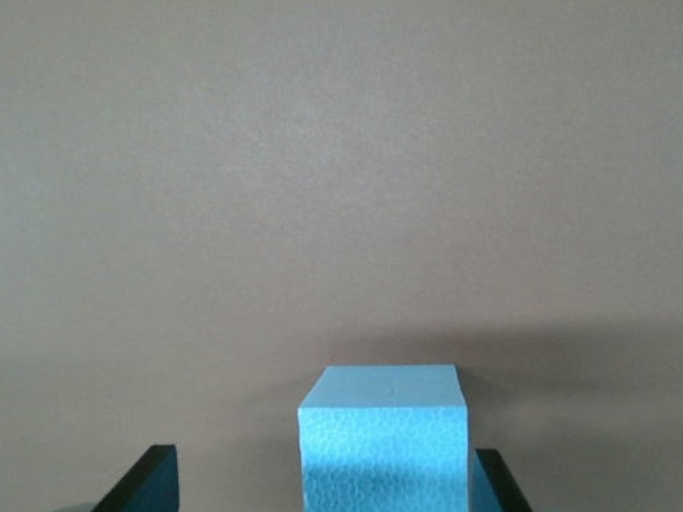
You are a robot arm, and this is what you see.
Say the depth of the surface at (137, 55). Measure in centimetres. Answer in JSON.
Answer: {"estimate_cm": 24}
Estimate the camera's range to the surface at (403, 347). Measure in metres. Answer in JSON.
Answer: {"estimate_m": 0.23}
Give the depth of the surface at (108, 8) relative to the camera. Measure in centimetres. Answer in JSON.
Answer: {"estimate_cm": 24}
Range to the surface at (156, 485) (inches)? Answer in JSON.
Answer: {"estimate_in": 5}
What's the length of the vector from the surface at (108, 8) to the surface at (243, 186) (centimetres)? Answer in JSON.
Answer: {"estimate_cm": 10}
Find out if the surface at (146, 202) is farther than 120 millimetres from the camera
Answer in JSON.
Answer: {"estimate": true}
